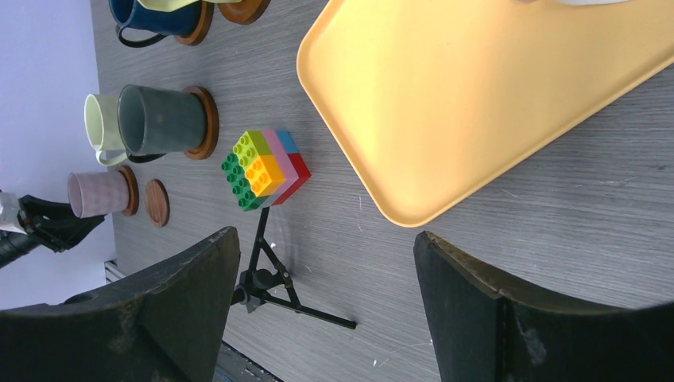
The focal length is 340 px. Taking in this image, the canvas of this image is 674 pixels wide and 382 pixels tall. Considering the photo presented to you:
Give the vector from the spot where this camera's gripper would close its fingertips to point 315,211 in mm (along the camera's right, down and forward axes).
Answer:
(-16, 0, 239)

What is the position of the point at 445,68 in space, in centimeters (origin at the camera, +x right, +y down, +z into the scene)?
(9.0, -10.1, 27.5)

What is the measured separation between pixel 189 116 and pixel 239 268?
0.224 metres

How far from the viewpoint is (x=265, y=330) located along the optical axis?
1.580 ft

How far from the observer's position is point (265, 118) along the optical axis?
42.2 centimetres

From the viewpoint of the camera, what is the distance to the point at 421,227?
0.307m

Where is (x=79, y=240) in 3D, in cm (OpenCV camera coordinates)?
(-51.9, 9.3, 69.6)

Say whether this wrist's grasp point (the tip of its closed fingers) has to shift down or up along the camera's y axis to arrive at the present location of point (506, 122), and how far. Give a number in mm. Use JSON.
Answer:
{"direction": "up", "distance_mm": 72}

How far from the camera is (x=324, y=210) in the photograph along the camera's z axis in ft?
1.246

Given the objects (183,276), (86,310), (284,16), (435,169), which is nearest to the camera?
(86,310)

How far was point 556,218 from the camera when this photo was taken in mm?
240

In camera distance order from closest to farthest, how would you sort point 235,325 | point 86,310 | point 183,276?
point 86,310, point 183,276, point 235,325

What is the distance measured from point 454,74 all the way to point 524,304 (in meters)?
0.240

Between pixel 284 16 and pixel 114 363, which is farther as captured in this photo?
pixel 284 16

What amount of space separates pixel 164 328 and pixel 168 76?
0.579 metres

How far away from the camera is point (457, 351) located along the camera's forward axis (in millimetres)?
100

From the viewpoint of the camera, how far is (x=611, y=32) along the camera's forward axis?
207 millimetres

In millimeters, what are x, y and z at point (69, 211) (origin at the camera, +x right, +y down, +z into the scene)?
(-527, 32, 681)

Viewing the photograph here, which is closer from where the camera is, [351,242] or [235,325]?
[351,242]

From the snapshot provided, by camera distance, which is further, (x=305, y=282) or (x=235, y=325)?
(x=235, y=325)

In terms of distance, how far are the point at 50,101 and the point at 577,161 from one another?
0.972 metres

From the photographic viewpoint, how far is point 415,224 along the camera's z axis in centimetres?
29.8

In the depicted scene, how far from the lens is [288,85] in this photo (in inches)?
15.37

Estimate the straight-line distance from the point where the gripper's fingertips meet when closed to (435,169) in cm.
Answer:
17.2

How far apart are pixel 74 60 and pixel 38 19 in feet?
0.300

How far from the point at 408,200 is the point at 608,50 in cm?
17.1

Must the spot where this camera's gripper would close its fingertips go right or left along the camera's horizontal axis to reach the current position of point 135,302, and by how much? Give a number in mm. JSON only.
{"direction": "left", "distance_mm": 38}
